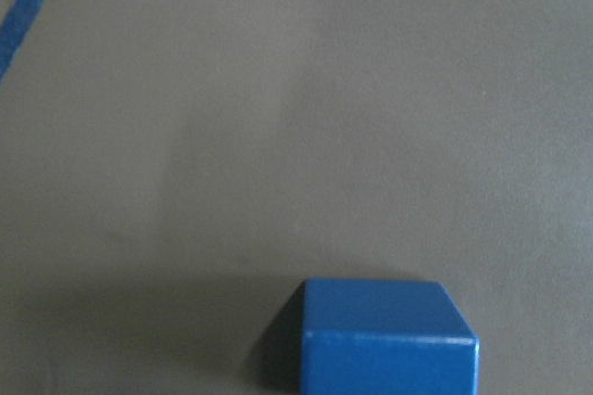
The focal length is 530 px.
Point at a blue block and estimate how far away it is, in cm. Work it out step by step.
Pixel: (390, 348)
Endpoints: (302, 354), (477, 354)
Span in the image = 477 - 302 = 175 px
Physical span: about 4.9 cm
Distance from the camera = focal length * physical span / span in the image = 530 * 4.9 / 175 = 14.8 cm
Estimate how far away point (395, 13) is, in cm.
18.6
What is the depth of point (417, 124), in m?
0.190
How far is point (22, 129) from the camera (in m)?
0.194
